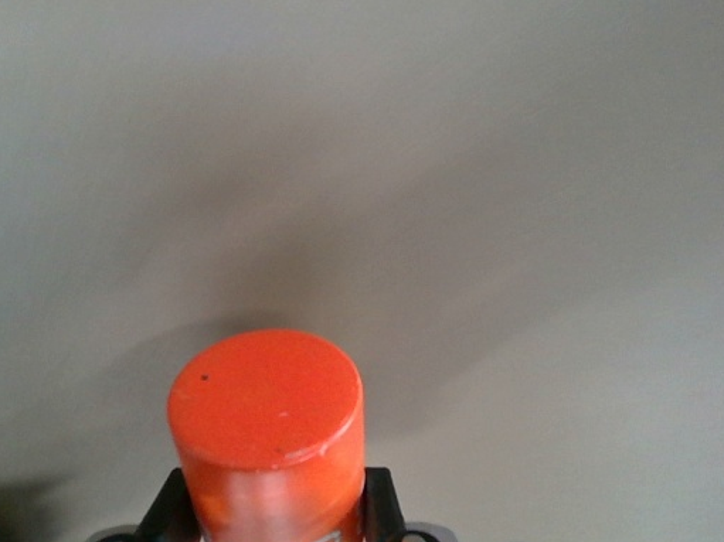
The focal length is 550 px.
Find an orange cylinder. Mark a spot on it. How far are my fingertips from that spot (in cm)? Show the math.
Where the fingertips would meet: at (281, 496), depth ≈ 16.4 cm
Orange cylinder: at (265, 404), depth ≈ 12.6 cm
Ahead = object depth - fingertip depth = 12.6 - 16.4 = -3.8 cm
Right of the fingertips ≈ -0.1 cm
Down from the fingertips ≈ -3.6 cm
Distance = sqrt(ahead^2 + right^2 + down^2) = sqrt((-3.8)^2 + (-0.1)^2 + (-3.6)^2) = 5.2 cm
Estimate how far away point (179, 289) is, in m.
0.168
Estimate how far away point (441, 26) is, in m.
0.143
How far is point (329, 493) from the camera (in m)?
0.126
